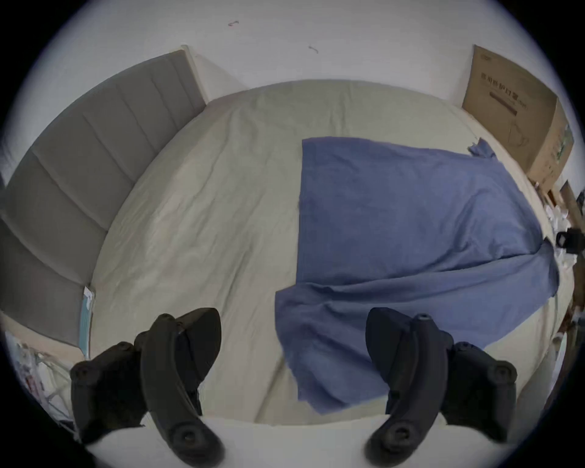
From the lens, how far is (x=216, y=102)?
61.9cm

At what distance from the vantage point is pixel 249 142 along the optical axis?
323 millimetres

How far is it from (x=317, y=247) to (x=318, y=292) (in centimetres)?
5.0

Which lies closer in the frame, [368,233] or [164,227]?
[368,233]

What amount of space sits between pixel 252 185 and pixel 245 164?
0.064 meters

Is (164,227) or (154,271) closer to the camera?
(154,271)

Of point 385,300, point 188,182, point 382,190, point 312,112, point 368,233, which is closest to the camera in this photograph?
point 385,300

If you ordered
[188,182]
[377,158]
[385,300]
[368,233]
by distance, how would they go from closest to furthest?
[385,300]
[368,233]
[377,158]
[188,182]

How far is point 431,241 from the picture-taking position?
174 millimetres

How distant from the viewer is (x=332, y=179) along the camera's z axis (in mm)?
237

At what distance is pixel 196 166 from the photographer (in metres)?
0.313

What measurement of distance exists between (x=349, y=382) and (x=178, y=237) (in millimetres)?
280

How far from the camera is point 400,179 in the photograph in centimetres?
22.6

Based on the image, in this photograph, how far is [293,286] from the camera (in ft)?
0.562

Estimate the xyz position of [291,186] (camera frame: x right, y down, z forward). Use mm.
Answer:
(-1, -69, 240)

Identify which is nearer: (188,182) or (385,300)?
(385,300)

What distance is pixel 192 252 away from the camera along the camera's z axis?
0.208 metres

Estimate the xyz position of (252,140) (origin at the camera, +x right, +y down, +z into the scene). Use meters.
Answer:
(-0.085, -0.201, 0.326)

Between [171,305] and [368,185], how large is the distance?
0.310m

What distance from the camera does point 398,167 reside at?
0.239 m

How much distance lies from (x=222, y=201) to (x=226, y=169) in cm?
7.9

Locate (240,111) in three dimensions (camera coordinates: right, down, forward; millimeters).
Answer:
(-167, -394, 449)

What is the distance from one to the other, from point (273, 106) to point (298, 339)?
0.561 metres
